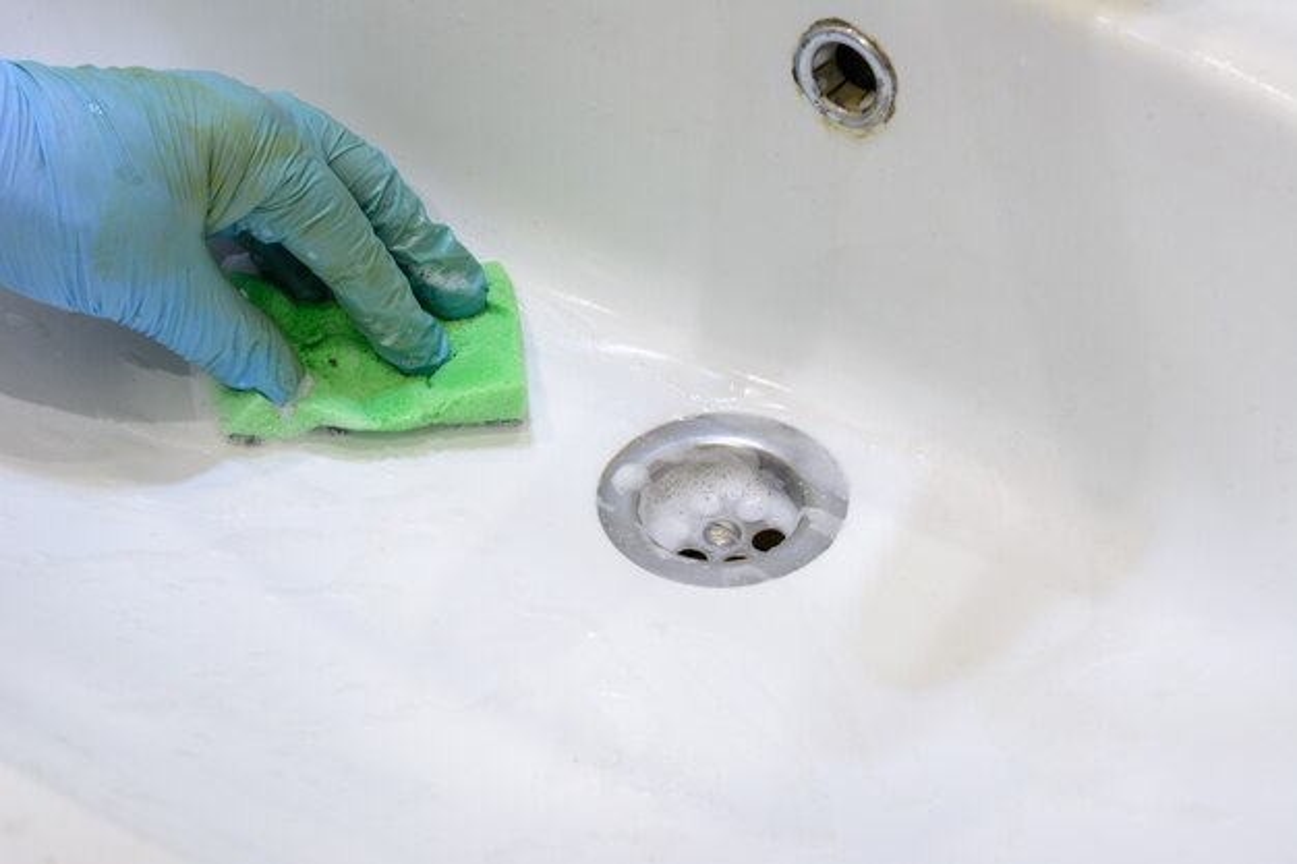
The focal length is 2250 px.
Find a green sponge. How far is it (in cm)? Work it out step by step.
Location: (380, 384)
Edges: (214, 388), (521, 363)
Size in pixels = sqrt((521 - 214)**2 + (388 - 363)**2) = 308 px
True size ~ 8.8 cm
Depth = focal length * true size / size in pixels = 2250 * 8.8 / 308 = 64.3 cm
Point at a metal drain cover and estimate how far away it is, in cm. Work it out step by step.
Location: (722, 500)
Edges: (599, 502), (846, 498)
Size in pixels = sqrt((846 - 599)**2 + (502 - 498)**2) = 247 px
True size ~ 7.0 cm
Depth = focal length * true size / size in pixels = 2250 * 7.0 / 247 = 63.8 cm
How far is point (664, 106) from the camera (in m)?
0.640
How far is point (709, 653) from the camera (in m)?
0.590
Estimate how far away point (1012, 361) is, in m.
0.608
